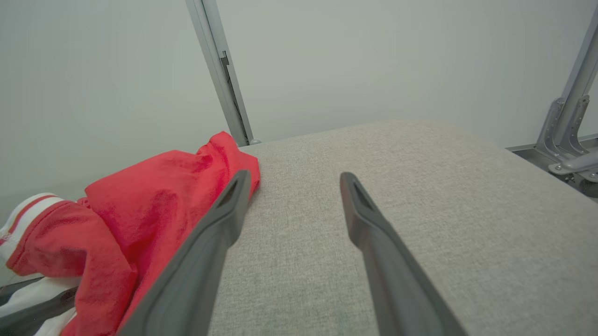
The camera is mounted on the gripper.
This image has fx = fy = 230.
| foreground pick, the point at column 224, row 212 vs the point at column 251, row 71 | the point at column 224, row 212 |
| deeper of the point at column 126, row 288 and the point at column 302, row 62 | the point at column 302, row 62 |
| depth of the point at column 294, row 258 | 19.2 centimetres |
